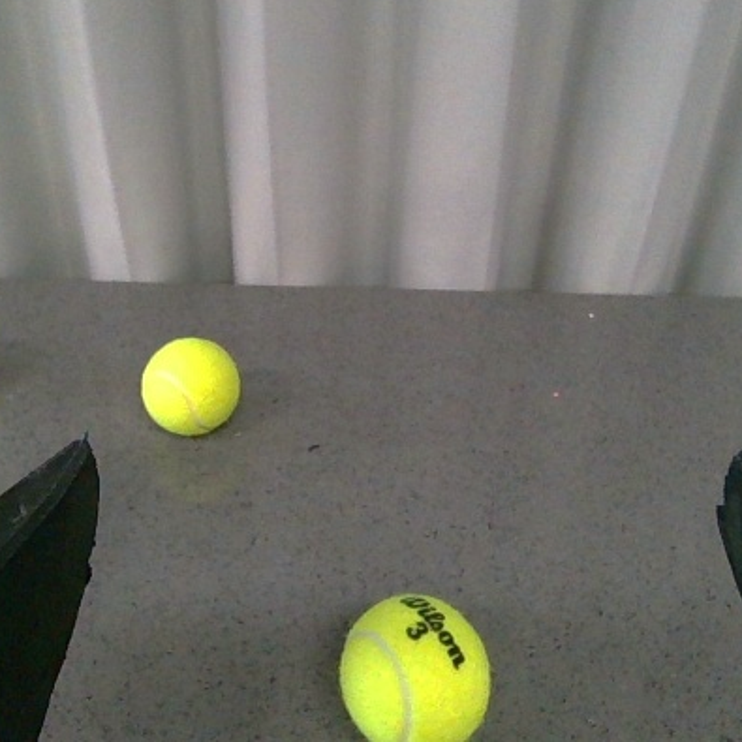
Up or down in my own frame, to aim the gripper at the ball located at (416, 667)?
Down
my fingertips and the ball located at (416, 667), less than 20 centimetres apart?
No
